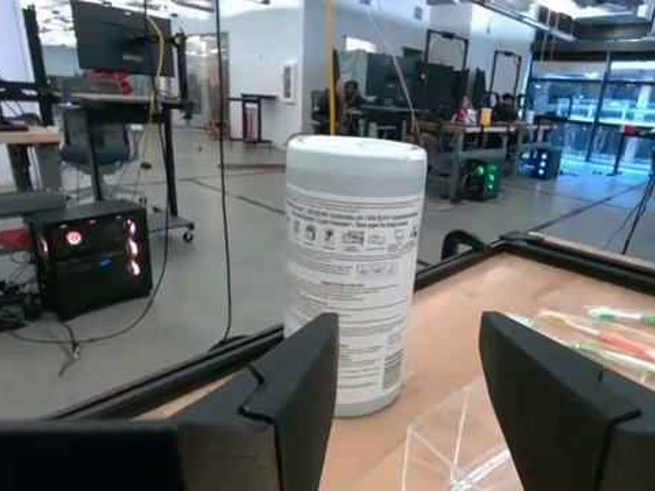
Question: Is it pixel (481, 385) or pixel (216, 284) that's farther from the camera?
Answer: Pixel (216, 284)

Question: Estimate the distance from the camera to pixel (474, 34). Answer in cm.
Answer: 565 cm

Question: How far into the scene is pixel (497, 47), counting from the camera in cm?
Answer: 566 cm

